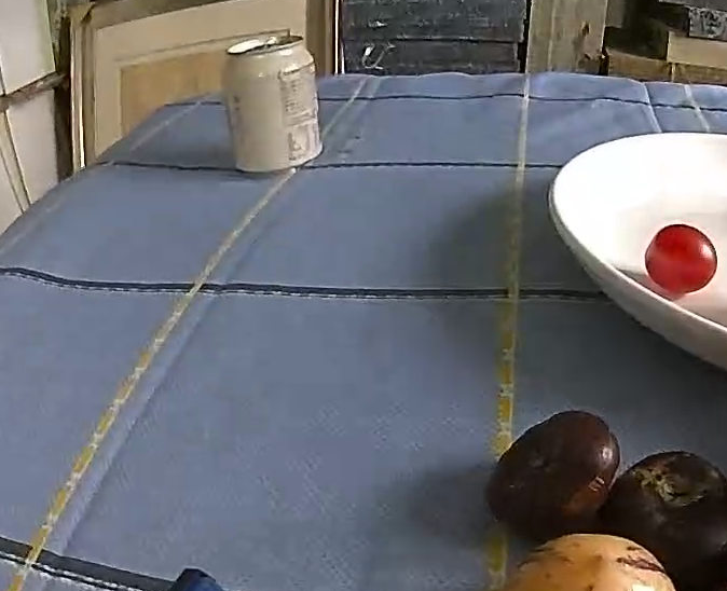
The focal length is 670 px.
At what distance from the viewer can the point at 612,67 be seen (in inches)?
50.78

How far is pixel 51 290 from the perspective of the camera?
0.348 meters

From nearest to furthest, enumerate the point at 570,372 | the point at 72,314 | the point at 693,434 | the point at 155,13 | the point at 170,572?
the point at 170,572
the point at 693,434
the point at 570,372
the point at 72,314
the point at 155,13

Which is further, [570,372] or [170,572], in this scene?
[570,372]

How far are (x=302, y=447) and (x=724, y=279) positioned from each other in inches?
8.30

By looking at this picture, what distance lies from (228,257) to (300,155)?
12.9 cm

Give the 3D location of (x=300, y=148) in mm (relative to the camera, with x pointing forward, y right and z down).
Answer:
(459, -46, -103)

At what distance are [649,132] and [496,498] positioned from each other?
16.12 inches

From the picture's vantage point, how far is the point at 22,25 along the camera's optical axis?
1306mm

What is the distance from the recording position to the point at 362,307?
303 millimetres

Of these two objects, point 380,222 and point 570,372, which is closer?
point 570,372

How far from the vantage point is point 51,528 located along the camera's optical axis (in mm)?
211

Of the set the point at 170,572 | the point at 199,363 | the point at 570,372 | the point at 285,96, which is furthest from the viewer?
the point at 285,96

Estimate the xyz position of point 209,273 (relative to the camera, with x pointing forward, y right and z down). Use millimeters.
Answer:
(347, -82, -13)

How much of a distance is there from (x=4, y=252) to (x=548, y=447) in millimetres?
363

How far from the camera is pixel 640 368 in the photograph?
0.247m

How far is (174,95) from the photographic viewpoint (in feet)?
4.558

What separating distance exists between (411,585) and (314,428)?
77 mm

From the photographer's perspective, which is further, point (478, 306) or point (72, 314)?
point (72, 314)

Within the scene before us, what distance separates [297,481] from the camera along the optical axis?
220mm

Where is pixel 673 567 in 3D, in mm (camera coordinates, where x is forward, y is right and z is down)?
(155, 83, 73)

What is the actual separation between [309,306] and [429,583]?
158mm

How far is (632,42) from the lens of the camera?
132.6 cm
